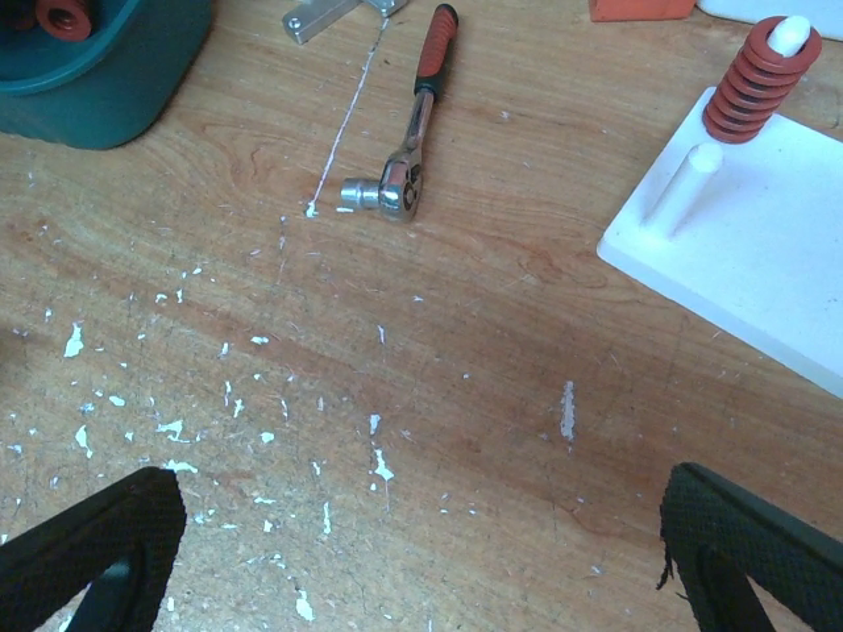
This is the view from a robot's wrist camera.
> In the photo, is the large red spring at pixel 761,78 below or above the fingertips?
In the photo, the large red spring at pixel 761,78 is above the fingertips.
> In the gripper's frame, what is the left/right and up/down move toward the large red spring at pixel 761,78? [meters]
Move 0.151 m to the right and 0.064 m up.
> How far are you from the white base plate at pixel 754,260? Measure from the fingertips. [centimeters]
Around 22.5 cm, I'd say.
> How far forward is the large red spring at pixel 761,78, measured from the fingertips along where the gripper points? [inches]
About 7.2 in.
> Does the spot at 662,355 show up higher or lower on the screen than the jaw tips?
In the image, the spot at 662,355 appears higher than the jaw tips.
